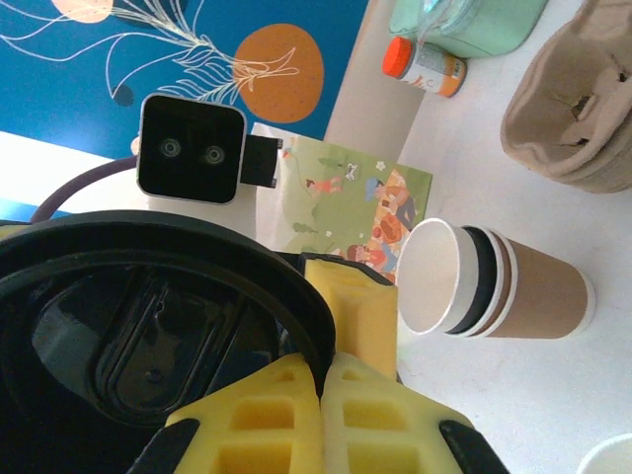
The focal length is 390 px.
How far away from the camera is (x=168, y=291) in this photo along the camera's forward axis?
0.088m

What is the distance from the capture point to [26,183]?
68.4 centimetres

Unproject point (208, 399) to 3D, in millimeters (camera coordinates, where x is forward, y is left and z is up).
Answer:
(70, 19, -29)

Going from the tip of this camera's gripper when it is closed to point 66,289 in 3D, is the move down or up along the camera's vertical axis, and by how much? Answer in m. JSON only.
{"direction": "up", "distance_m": 0.022}

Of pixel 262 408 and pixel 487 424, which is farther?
pixel 487 424

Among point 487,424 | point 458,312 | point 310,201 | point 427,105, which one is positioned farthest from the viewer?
point 427,105

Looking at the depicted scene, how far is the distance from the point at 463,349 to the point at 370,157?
27.9cm

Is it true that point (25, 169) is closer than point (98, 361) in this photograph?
No

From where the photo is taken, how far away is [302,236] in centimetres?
52.0

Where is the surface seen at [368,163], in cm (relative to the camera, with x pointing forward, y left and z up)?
(54.6, -7.7, 10.4)

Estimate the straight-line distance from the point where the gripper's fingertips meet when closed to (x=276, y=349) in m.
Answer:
0.012

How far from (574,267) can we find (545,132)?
4.34 inches

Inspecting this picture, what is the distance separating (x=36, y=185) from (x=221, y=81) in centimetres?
38.3

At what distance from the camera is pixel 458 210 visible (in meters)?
0.492

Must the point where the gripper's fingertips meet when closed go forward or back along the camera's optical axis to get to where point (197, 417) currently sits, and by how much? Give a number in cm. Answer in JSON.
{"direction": "back", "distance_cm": 3.0}

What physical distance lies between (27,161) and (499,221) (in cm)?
75.2

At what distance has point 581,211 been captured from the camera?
325 millimetres

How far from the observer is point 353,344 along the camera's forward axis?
95mm

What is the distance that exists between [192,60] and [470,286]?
0.589 meters

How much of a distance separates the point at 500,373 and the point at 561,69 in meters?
0.269

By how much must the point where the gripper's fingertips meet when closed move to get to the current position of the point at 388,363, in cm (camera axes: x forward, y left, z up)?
(1.2, -1.9, -0.1)

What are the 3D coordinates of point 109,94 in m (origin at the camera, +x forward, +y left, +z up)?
(0.643, 0.343, 0.239)

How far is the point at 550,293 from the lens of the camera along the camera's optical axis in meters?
0.275

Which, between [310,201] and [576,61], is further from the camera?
[310,201]

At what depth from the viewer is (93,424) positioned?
0.312 feet

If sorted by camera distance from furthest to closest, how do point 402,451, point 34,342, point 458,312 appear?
point 458,312 → point 34,342 → point 402,451

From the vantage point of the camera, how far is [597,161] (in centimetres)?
23.2
